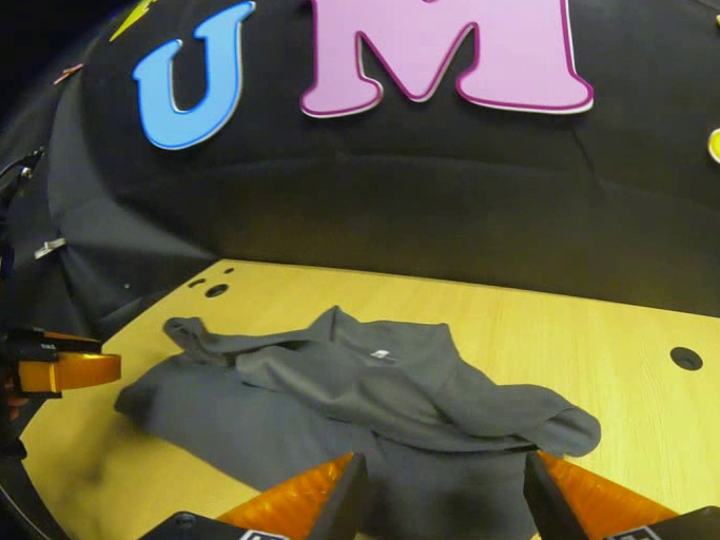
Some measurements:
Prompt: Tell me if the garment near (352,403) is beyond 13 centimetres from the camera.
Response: yes

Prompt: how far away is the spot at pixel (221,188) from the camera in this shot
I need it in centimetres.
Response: It's 59.4 centimetres away.

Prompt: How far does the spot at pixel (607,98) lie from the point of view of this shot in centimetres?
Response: Looks like 25.2 centimetres.

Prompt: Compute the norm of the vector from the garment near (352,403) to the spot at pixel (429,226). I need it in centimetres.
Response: About 30.3 centimetres apart.

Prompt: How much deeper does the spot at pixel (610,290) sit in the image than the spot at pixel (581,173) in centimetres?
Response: That's about 8.5 centimetres.

